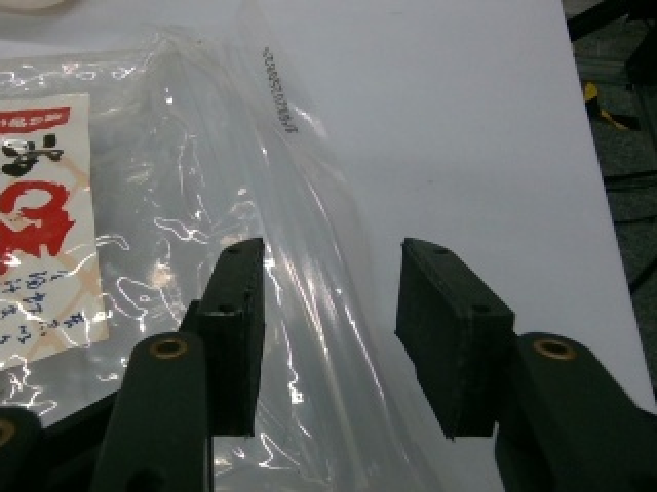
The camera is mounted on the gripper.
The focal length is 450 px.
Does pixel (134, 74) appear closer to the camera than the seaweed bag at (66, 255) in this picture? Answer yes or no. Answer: No.
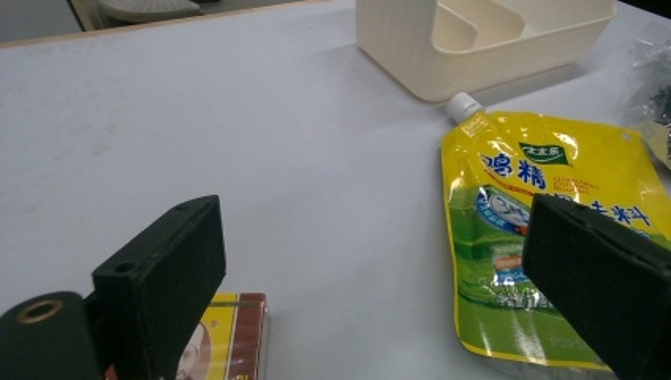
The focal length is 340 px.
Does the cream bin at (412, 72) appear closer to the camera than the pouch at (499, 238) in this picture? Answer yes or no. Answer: No.
